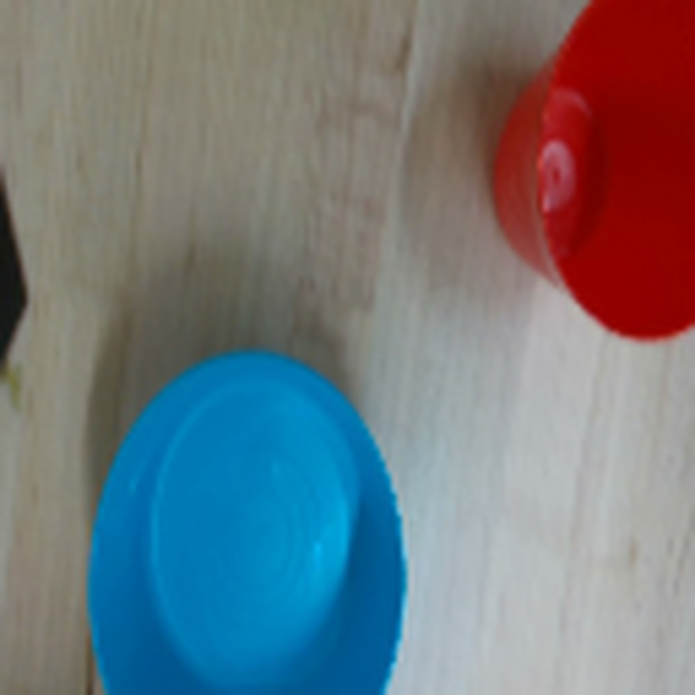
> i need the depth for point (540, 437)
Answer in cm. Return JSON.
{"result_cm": 29.6}
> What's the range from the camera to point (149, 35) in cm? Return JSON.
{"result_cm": 27.4}
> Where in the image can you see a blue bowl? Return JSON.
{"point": [252, 534]}
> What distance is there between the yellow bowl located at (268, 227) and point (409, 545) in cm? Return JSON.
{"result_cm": null}
